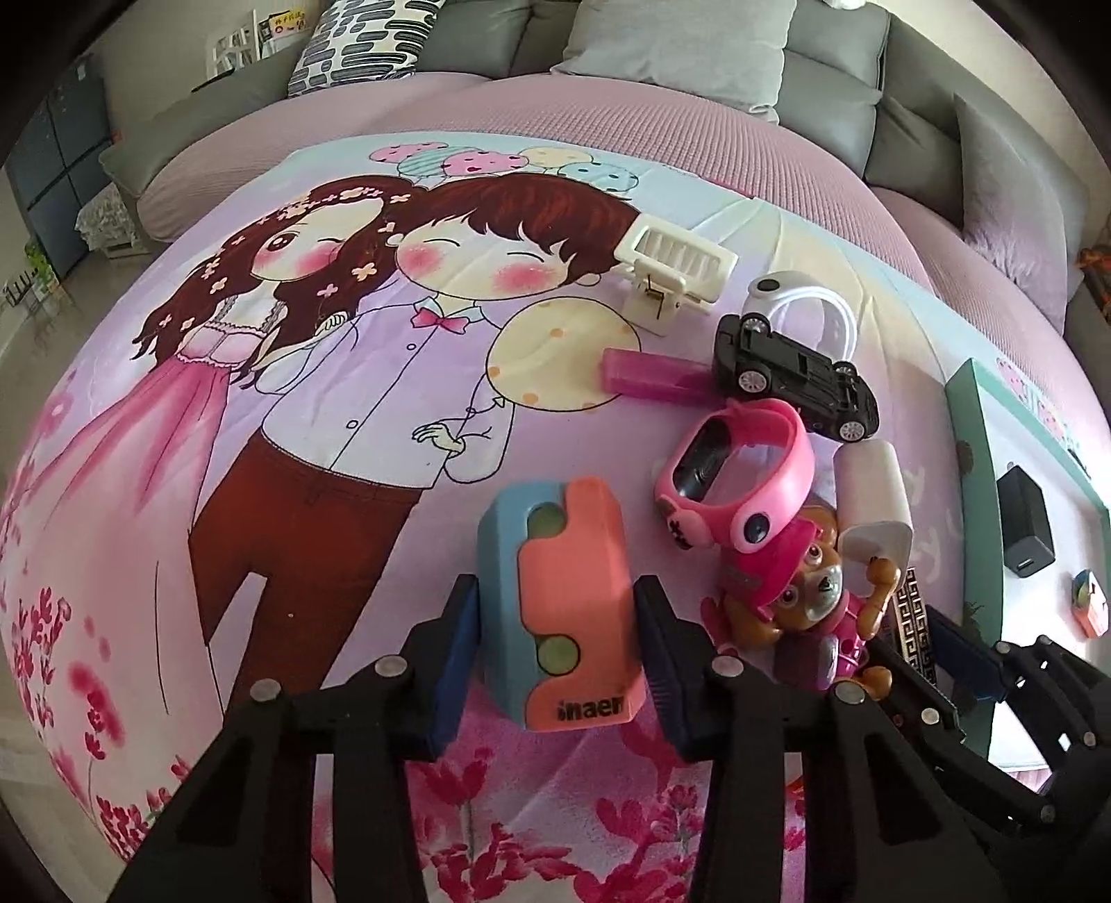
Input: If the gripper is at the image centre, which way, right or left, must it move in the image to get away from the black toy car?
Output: Left.
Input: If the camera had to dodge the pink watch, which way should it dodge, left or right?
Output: Left.
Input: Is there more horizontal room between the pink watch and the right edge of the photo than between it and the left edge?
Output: No.
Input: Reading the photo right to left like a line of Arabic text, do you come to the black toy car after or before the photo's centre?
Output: Before.
